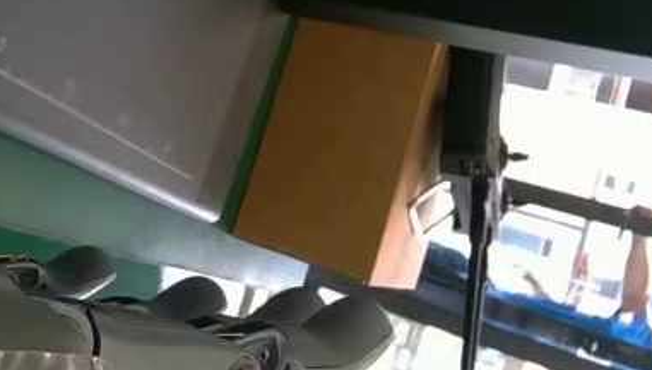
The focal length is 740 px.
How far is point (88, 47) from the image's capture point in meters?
0.30

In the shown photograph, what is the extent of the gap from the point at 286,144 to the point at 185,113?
172mm

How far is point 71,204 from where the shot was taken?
377 millimetres

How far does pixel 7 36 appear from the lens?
25.8 cm

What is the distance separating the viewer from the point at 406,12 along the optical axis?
0.44m

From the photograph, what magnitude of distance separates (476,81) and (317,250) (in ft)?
0.59

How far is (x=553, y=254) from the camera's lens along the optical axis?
281.5 centimetres

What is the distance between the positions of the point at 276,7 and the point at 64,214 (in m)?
0.20

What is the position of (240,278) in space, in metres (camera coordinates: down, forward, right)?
(0.080, 0.642, -0.075)

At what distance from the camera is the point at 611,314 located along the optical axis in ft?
8.96

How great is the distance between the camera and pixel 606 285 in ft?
9.05

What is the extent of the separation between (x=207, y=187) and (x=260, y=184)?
0.12 m

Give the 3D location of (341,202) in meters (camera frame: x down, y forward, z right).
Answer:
(0.012, 0.561, 0.009)

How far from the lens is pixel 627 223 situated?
2.77 metres

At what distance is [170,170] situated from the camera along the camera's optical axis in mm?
404

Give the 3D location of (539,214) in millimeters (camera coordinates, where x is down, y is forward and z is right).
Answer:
(99, 2850, 752)
